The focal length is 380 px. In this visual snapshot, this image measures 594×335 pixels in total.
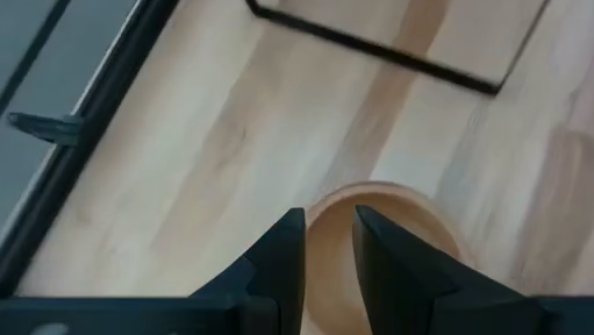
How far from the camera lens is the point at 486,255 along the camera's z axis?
0.237 metres

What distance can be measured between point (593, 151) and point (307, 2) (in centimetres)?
23.1

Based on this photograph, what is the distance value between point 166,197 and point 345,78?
0.555 ft

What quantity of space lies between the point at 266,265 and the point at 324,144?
21.4cm

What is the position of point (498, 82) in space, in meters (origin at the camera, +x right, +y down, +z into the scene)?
(0.139, -0.059, 0.259)

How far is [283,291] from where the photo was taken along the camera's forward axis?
6.6 cm

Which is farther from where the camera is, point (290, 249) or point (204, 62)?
point (204, 62)

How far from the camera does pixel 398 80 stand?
27.8cm

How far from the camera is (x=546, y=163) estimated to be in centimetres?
24.1

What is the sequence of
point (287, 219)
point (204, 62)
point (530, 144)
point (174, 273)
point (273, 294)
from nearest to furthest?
point (273, 294), point (287, 219), point (530, 144), point (174, 273), point (204, 62)

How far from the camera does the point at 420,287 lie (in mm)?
63

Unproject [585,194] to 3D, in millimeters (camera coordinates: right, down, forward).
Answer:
(177, 17, 232)

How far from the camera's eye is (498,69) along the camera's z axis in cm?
26.2

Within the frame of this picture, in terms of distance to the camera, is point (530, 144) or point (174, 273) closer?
point (530, 144)

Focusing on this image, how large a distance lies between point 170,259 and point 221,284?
243 millimetres

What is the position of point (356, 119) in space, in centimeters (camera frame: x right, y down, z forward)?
(4.4, -3.6, 27.8)

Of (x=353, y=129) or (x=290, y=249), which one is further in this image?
(x=353, y=129)

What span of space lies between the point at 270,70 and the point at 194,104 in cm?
7.0

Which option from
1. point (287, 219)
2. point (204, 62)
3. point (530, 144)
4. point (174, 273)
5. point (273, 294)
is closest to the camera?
point (273, 294)

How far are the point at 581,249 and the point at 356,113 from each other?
0.163 meters

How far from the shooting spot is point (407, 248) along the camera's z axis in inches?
3.05

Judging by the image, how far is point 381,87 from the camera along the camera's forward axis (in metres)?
0.280

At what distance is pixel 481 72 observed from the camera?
0.264m
